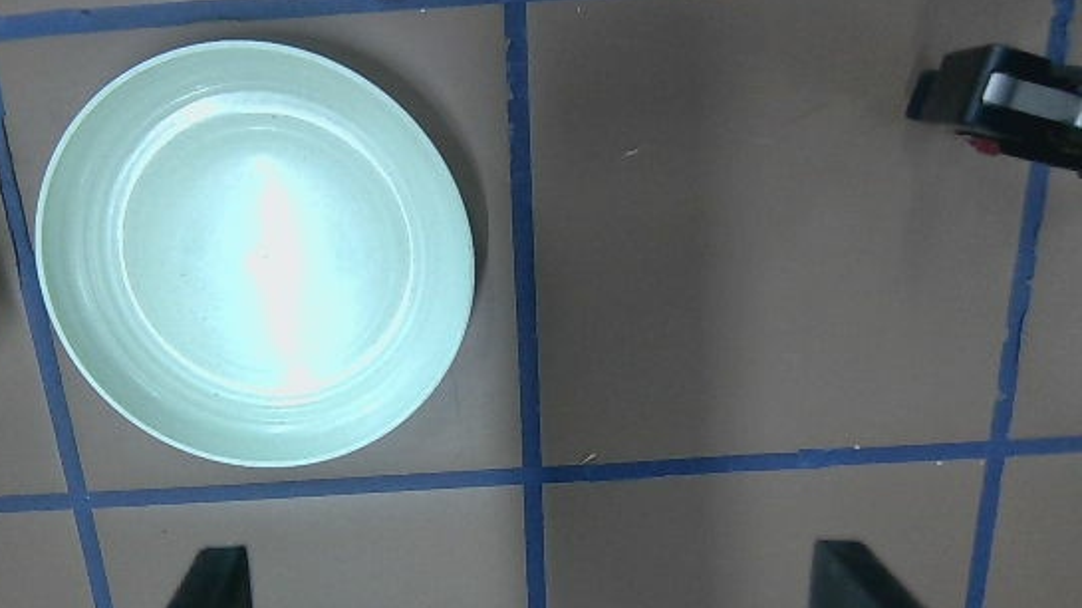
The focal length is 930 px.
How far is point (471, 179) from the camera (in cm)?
42.9
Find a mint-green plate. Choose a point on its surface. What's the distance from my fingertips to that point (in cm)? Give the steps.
Where the fingertips would meet: pixel (529, 560), depth ≈ 15.9 cm
Mint-green plate: pixel (255, 247), depth ≈ 43.4 cm
Forward = object depth - fingertip depth = 43.4 - 15.9 = 27.5 cm
Right of the fingertips ≈ -10.8 cm
Down from the fingertips ≈ -8.0 cm
Distance = √(forward² + right² + down²) = √(27.5² + (-10.8)² + (-8.0)²) = 30.6 cm
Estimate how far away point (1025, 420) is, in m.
0.470
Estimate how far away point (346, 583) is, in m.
0.505
